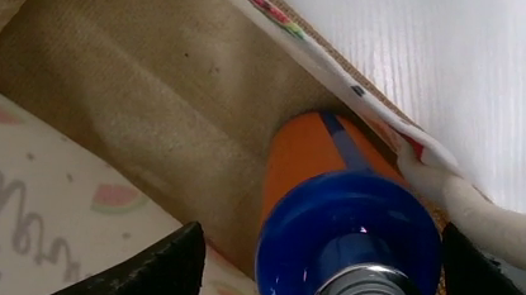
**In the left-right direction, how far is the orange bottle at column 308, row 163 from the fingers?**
left 0.005 m

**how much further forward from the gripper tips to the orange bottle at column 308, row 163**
0.031 m

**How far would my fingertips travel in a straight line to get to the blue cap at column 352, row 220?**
0.016 m

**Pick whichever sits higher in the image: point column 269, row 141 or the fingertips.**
point column 269, row 141

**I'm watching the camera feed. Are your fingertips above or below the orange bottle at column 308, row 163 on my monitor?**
below

